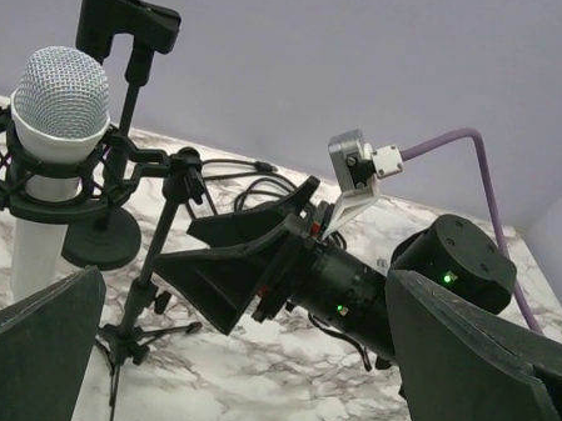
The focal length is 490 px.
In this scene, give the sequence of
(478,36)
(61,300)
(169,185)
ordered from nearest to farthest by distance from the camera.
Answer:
(61,300), (169,185), (478,36)

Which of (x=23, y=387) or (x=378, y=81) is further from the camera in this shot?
(x=378, y=81)

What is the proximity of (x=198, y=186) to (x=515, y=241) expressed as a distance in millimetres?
940

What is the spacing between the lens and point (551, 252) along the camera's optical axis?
1.058 meters

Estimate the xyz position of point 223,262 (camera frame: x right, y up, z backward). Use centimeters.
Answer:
(-4.1, -3.7, -34.5)

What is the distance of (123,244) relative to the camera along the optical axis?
24.40 inches

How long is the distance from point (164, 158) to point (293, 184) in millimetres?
563

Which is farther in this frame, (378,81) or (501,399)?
(378,81)

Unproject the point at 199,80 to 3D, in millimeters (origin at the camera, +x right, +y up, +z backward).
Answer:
(-128, 205, -772)

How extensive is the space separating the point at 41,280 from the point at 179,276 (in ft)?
0.323

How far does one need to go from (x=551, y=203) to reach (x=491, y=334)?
1.123 metres

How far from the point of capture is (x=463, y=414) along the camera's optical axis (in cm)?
9.3

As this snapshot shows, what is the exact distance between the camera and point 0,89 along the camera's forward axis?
29.20 inches

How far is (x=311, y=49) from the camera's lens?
755 mm

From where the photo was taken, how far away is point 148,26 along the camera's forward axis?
430 millimetres

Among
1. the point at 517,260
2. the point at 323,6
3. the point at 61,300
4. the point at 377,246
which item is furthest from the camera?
the point at 517,260

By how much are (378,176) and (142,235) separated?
1.349 ft

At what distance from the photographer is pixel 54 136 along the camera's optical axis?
0.816 ft

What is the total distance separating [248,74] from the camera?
77.5 centimetres

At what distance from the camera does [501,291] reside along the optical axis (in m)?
0.308

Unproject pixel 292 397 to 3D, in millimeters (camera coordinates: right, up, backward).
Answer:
(13, -226, -586)

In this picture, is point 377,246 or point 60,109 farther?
point 377,246

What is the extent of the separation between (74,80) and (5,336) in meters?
0.180
